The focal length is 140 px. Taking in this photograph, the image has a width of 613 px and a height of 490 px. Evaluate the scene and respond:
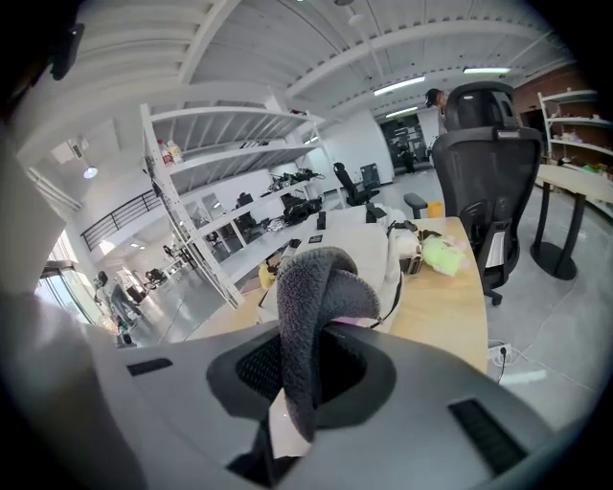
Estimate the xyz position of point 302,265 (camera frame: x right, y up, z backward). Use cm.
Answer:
(-0.2, -1.0, -8.2)

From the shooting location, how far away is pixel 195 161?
710mm

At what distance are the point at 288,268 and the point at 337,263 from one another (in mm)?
33

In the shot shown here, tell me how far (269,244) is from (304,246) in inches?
35.64

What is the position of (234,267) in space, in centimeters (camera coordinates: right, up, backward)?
(-55.7, -15.2, -106.3)

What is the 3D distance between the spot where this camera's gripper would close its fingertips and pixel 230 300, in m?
1.587

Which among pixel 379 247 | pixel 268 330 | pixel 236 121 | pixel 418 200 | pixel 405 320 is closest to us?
pixel 268 330

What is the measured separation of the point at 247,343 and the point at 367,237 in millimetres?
327

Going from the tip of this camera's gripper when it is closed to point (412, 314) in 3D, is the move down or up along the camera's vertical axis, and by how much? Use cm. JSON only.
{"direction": "down", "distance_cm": 6.1}

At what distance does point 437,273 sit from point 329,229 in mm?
306

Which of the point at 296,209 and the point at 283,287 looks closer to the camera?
the point at 283,287

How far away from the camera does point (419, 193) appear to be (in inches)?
108.35

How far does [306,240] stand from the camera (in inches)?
17.75

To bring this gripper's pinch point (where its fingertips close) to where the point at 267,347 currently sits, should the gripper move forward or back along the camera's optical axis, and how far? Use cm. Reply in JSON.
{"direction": "back", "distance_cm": 3.7}

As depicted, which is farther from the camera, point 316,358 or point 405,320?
point 405,320

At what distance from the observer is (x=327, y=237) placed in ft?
1.338

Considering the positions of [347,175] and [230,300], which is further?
[347,175]

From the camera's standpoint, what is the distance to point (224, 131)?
3.723 feet

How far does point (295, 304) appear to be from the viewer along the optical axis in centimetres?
7.7

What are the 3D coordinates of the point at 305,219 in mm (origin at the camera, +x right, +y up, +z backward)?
(-3, 316, -1582)

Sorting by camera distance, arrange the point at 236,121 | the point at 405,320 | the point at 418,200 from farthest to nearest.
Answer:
the point at 236,121, the point at 418,200, the point at 405,320

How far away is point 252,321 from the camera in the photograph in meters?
0.375

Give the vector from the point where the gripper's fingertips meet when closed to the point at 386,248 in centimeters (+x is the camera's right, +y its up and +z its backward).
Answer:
(17.6, 5.3, -17.3)

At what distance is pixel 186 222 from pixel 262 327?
91.9cm

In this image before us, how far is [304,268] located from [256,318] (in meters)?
0.379

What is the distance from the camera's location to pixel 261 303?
0.311 metres

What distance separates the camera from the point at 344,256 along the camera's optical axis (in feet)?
0.318
